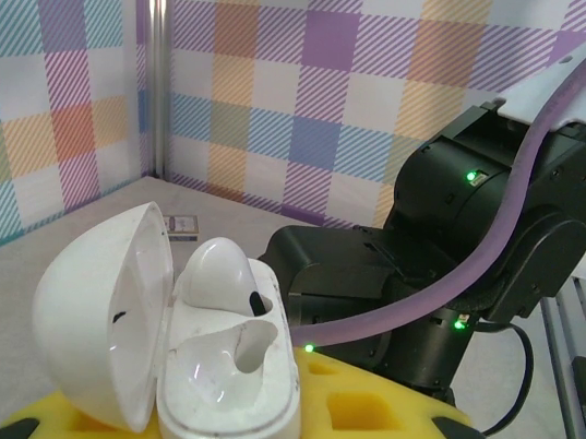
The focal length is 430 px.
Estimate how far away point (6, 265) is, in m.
0.58
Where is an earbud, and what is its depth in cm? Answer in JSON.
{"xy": [216, 281], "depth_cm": 7.6}
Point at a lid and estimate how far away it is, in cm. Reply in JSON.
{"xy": [102, 294], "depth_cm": 5.4}
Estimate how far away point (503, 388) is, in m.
0.45
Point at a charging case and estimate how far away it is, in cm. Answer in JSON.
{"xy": [129, 340], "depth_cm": 5.8}
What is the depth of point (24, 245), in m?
0.63
